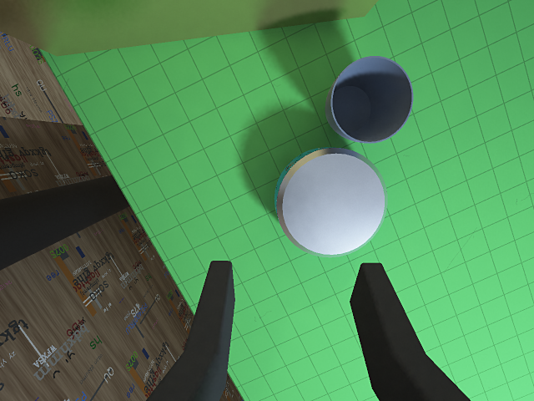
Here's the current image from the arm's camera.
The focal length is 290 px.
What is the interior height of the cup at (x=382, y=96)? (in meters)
0.047
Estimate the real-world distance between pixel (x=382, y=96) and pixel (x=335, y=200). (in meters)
0.086
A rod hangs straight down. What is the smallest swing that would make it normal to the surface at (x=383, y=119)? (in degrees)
79
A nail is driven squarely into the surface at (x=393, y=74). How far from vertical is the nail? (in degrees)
85
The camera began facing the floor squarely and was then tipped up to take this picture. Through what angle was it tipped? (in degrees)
11
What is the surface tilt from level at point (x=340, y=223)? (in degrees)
0
